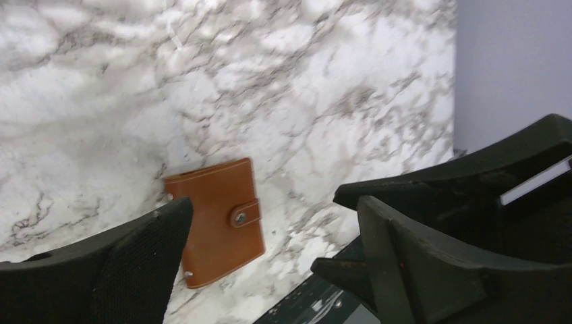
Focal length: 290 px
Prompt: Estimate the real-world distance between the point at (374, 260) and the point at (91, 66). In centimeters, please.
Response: Roughly 21.2 centimeters.

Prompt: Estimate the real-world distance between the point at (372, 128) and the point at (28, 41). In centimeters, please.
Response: Roughly 37.8 centimeters.

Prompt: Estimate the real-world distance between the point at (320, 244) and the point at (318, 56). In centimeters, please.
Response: Roughly 23.7 centimeters.

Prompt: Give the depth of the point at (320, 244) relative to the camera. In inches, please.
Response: Looks like 15.4 inches.

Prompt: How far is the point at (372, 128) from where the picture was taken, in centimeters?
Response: I'd say 42.9 centimeters.

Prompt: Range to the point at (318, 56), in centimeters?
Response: Looks like 33.4 centimeters.

